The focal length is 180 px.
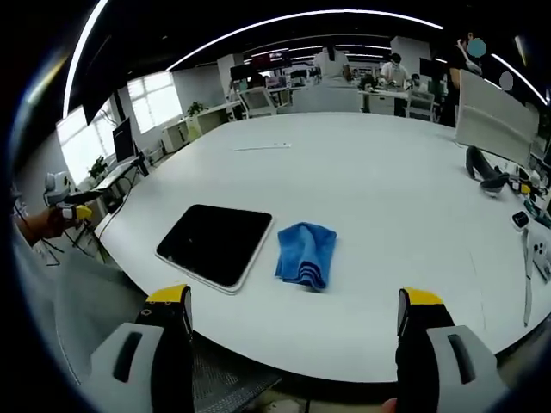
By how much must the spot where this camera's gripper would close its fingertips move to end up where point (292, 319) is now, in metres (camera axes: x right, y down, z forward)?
(-0.003, 0.077, 0.062)

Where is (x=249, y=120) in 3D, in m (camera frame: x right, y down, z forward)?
(-0.251, -0.621, 1.137)

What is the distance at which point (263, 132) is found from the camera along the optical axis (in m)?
0.80

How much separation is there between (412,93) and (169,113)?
5.63 m

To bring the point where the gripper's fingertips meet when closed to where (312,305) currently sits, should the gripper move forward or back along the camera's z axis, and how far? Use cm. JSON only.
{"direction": "forward", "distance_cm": 7.2}

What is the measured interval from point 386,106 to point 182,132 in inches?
176.28

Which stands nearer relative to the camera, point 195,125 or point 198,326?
point 198,326

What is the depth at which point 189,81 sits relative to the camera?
3.82m

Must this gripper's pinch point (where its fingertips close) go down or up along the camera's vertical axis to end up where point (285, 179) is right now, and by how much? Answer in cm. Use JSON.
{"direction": "up", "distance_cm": 12.9}

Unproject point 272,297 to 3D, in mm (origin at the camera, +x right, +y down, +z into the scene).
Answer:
(-17, 114, 217)

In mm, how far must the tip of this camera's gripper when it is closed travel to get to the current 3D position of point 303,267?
88

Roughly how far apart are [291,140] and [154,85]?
205.99 inches

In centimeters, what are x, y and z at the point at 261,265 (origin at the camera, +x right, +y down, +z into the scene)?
(-3.5, 8.2, 25.7)

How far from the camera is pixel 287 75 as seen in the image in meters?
2.54

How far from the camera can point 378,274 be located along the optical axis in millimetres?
212

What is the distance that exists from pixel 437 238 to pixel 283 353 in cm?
29.4

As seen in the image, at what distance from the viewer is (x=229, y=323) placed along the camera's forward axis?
0.19 metres

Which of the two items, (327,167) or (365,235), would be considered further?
(327,167)

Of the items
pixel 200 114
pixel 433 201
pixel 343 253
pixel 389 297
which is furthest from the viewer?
pixel 200 114

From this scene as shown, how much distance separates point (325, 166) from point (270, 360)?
1.413 ft

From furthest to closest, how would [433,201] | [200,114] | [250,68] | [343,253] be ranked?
[200,114] → [250,68] → [433,201] → [343,253]

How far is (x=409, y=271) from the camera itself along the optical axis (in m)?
0.20

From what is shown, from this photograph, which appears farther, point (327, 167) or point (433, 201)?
point (327, 167)

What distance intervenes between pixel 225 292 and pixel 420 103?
3486 mm

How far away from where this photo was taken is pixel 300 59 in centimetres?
271.8

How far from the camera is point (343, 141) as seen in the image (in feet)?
1.90

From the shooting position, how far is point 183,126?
3.69m
